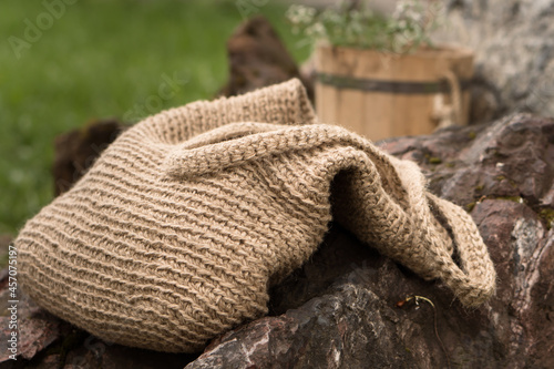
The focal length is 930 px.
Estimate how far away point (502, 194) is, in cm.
97.4
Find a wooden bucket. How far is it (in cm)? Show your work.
Location: (392, 90)
Endpoints: (316, 90), (467, 90)
Size in pixels = 467 − 316 = 151 px
True size ≈ 22.2 cm
Depth = focal length × true size / size in pixels = 930 × 22.2 / 151 = 136.7 cm
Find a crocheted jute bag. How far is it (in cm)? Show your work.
Location: (228, 219)
Endpoints: (19, 249), (461, 209)
Size in pixels = √((461 − 19)² + (249 − 209)²) = 444 px
True size ≈ 41.5 cm
Depth = focal length × true size / size in pixels = 930 × 41.5 / 444 = 86.9 cm
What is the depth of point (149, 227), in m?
0.866
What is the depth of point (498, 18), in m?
1.486
